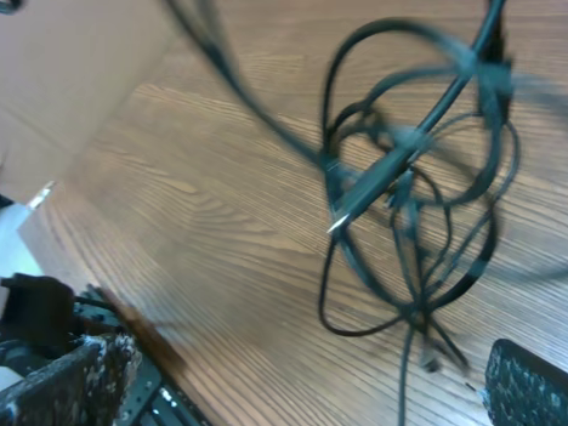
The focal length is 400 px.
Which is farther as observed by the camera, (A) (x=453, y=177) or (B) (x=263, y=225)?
(B) (x=263, y=225)

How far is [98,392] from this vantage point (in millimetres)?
81

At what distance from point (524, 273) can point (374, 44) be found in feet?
1.32

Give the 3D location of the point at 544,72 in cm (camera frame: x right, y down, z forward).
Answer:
(28.0, -15.2, 40.0)

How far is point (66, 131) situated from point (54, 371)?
95.5 cm

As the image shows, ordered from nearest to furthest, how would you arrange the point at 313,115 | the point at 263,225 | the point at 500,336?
1. the point at 500,336
2. the point at 263,225
3. the point at 313,115

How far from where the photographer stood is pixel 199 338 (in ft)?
1.53

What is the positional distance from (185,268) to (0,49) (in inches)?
24.00

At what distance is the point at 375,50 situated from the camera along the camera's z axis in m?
0.57

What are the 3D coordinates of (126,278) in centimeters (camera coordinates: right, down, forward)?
(-23.0, 9.7, 59.8)

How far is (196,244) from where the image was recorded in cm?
55.5

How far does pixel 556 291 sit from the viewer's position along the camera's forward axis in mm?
297

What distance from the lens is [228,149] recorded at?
2.064 feet

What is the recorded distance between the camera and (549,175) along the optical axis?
0.34m

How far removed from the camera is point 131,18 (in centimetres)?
92.4

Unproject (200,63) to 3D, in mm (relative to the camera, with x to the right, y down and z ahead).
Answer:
(-174, -315, 844)

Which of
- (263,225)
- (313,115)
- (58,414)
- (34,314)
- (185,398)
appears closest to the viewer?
(58,414)

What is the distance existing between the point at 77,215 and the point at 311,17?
576 millimetres

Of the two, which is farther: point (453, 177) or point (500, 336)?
point (453, 177)

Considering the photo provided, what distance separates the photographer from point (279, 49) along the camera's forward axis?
2.324 feet

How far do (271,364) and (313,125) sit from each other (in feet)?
1.05

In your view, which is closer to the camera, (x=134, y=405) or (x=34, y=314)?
(x=34, y=314)

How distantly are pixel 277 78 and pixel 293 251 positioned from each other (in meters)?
0.34
